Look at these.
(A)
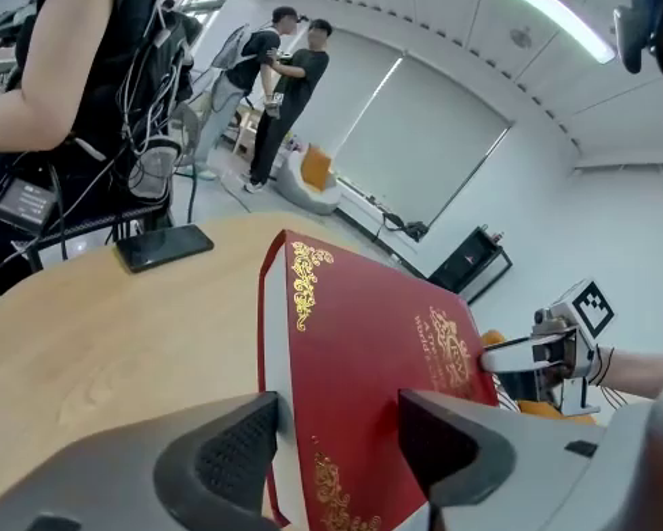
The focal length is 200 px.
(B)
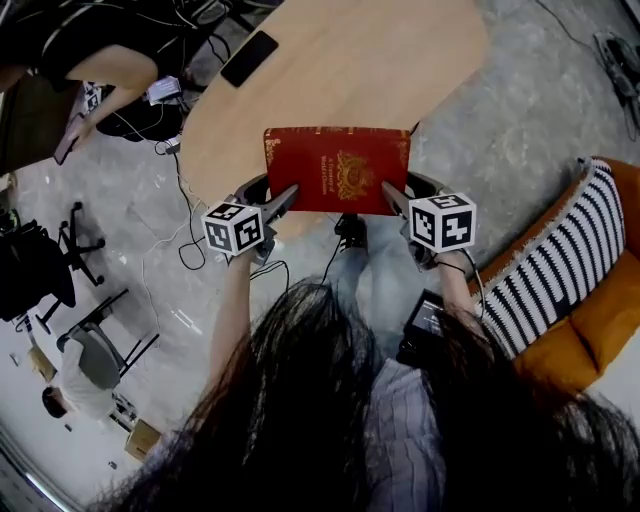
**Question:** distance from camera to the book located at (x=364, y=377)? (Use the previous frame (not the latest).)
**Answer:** In camera coordinates, the book located at (x=364, y=377) has a depth of 0.09 m.

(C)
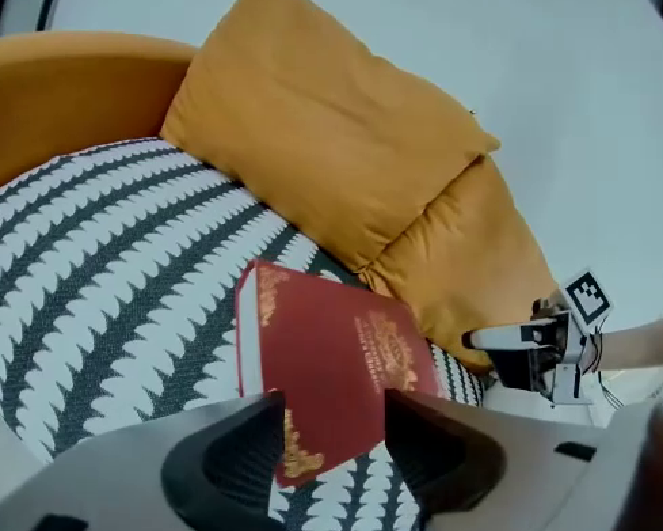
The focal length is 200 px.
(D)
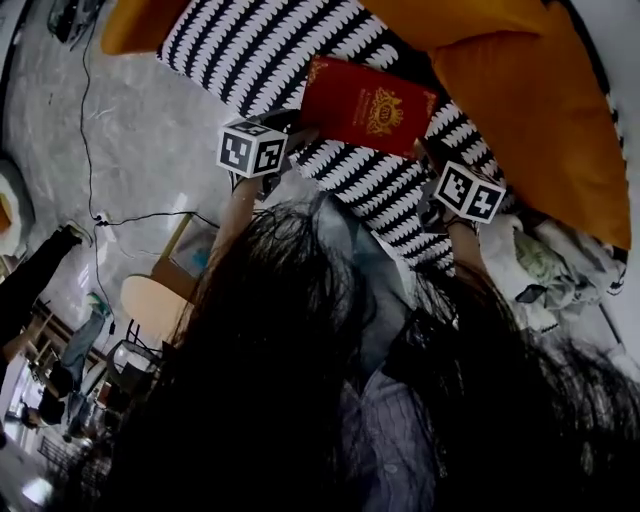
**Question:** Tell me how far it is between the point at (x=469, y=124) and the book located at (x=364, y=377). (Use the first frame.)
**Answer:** The 3D distance between the point at (x=469, y=124) and the book located at (x=364, y=377) comes to 3.48 m.

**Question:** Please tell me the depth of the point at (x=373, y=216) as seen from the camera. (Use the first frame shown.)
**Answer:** The point at (x=373, y=216) lies at roughly 2.91 m from the camera.

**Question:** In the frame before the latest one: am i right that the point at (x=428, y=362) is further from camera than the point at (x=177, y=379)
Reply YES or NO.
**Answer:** YES

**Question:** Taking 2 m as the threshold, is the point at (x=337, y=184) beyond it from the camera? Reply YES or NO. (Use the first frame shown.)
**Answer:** YES

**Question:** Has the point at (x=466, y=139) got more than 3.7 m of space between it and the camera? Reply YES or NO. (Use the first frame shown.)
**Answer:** NO

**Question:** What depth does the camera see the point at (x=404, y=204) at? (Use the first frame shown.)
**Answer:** The photo places the point at (x=404, y=204) at a depth of 2.86 m.

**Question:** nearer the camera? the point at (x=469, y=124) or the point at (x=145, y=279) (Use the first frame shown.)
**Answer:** Between the point at (x=145, y=279) and the point at (x=469, y=124), the nearer to the camera turns out to be the point at (x=145, y=279).

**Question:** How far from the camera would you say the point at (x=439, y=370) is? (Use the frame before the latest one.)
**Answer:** Measured from the camera, the point at (x=439, y=370) is 0.38 m away.

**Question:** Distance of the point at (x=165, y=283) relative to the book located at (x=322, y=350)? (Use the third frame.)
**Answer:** Straight-line distance, the book located at (x=322, y=350) to the point at (x=165, y=283): 0.16 m.

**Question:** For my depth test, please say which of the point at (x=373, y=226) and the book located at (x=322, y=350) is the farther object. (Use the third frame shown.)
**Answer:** Given the point at (x=373, y=226) and the book located at (x=322, y=350), the farther one from the lens is the point at (x=373, y=226).

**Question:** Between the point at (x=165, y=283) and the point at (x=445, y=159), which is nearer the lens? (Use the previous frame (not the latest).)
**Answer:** Of the point at (x=445, y=159) and the point at (x=165, y=283), nearest the camera position is the point at (x=165, y=283).

